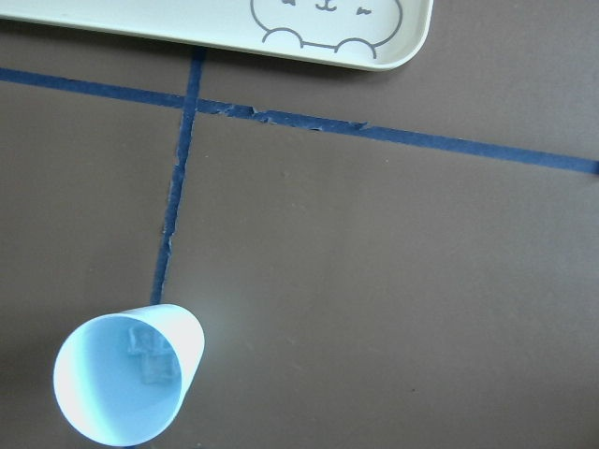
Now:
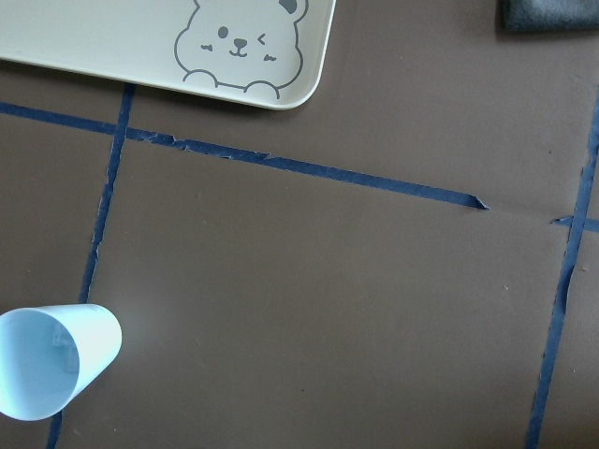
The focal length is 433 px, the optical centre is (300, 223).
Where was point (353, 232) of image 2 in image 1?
[466, 210]
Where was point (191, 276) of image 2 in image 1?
[281, 267]
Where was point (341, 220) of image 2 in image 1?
[452, 196]
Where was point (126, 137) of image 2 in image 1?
[198, 111]
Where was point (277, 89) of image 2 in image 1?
[373, 47]
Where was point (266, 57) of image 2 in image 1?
[359, 10]
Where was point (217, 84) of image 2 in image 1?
[303, 44]
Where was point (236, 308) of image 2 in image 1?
[334, 301]
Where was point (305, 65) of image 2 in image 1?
[406, 18]
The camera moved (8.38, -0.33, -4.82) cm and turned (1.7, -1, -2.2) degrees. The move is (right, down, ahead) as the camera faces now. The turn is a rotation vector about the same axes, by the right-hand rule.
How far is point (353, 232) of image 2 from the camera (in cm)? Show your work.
In image 1: (466, 210)
Lens distortion: small
With the camera's turn undone = (466, 210) rotated by (-1.7, 1, 2.2) degrees = (475, 229)
Disparity in x = 475 - 353 = 122 px
Pixels from centre = 475 - 300 = 175 px
Depth = (focal length × move right - pixels from centre × move ahead) / disparity = (433 × 8.38 - 175 × (-4.82)) / 122 = (3628.54 - (-843.5)) / 122 = 4472.04 / 122 = 36.7 cm
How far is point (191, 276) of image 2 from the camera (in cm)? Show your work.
In image 1: (281, 267)
Lens distortion: small
With the camera's turn undone = (281, 267) rotated by (-1.7, 1, 2.2) degrees = (287, 279)
Disparity in x = 287 - 191 = 96 px
Pixels from centre = 287 - 300 = -13 px
Depth = (focal length × move right - pixels from centre × move ahead) / disparity = (433 × 8.38 - (-13) × (-4.82)) / 96 = (3628.54 - 62.66) / 96 = 3565.88 / 96 = 37.1 cm
